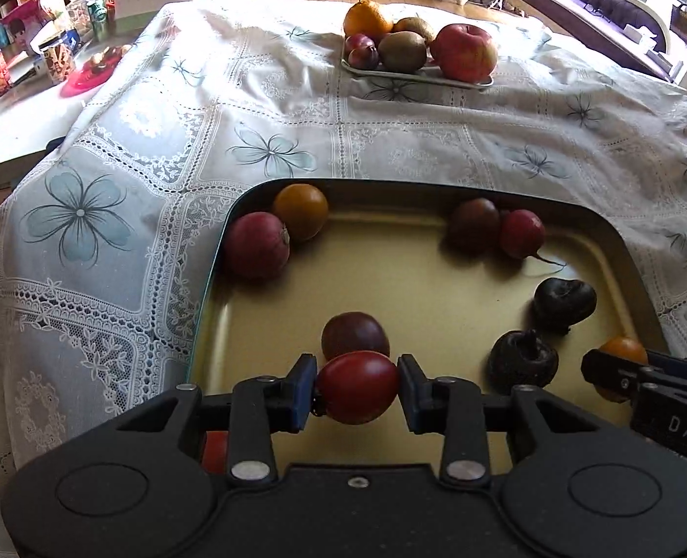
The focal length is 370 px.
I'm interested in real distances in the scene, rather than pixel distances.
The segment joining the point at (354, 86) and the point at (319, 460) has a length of 38 cm.
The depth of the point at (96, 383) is 15 cm.
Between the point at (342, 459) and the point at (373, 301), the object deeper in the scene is the point at (373, 301).
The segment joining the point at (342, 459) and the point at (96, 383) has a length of 14 cm.
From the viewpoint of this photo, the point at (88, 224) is 19 cm away.
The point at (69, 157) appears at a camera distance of 20 cm.
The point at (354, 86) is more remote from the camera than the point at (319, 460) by 19 cm.
